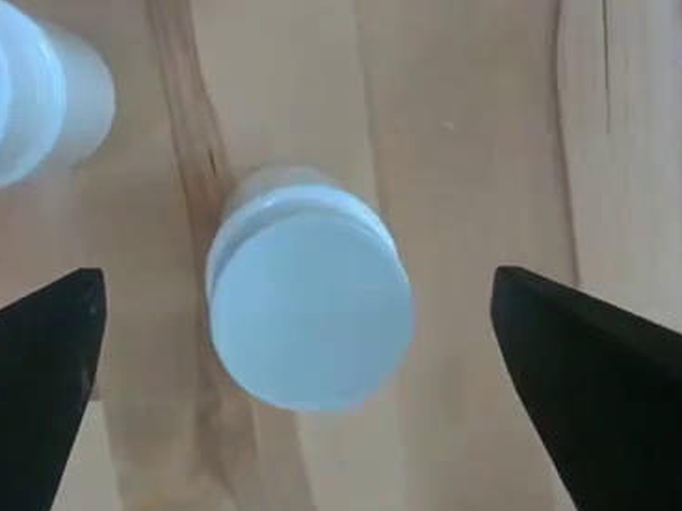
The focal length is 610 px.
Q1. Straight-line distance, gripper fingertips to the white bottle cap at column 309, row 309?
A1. 0.5 cm

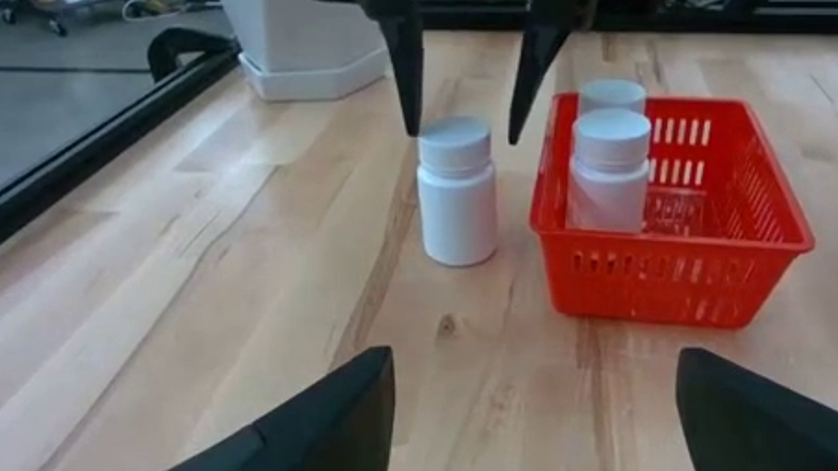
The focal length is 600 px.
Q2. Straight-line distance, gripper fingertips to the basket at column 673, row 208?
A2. 27.1 cm

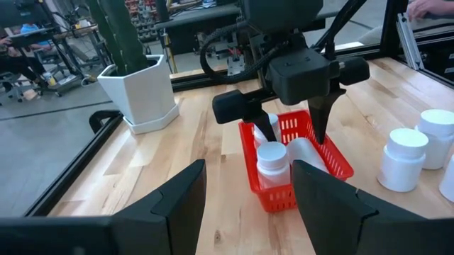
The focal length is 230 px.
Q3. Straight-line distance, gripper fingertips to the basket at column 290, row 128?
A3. 29.5 cm

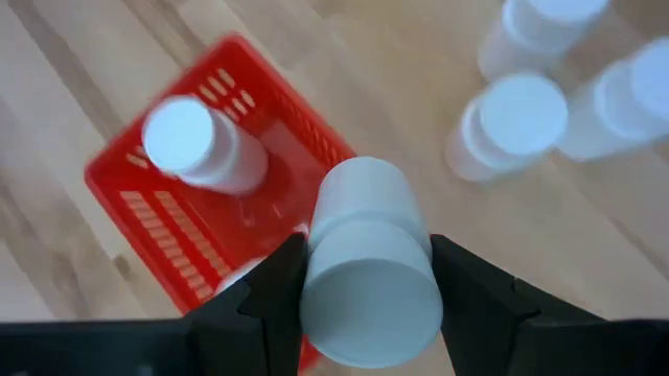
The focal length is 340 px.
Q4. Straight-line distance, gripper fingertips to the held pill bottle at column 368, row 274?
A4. 3.4 cm

